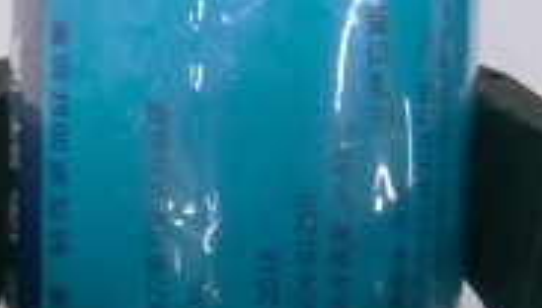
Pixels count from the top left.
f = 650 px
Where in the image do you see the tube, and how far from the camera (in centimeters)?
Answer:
<247, 164>, 7.1 cm
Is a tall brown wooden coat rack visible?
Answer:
No.
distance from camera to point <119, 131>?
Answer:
7.0 cm.
